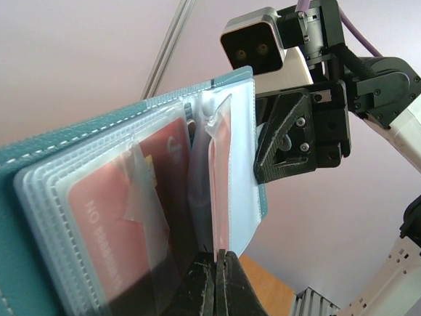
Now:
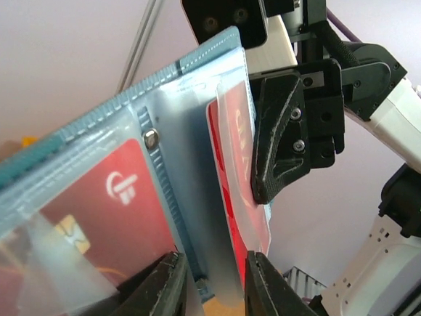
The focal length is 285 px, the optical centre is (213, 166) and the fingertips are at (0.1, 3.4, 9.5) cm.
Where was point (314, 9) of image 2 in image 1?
[333, 35]
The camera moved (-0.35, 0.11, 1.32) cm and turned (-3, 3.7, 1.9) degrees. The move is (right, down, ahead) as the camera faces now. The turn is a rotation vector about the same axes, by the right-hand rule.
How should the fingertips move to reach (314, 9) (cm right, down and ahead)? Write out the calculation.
Match in image 1: (333, 35)
Lens distortion: small
Without the rotation = (333, 35) rotated by (3, -3.7, -1.9) degrees = (310, 16)
Disparity in y = 16 − 9 = 7 px, too small to triangulate
Estimated depth ≈ 23.3 cm
Right of the camera ≈ 8.4 cm
Down from the camera ≈ -12.9 cm
From the fingertips = (right, down, depth) − fingertips = (8.4, -12.9, 23.3) − (0.1, 3.4, 9.5) = (8.3, -16.3, 13.8) cm
Would closing now pinch that exact spot? no
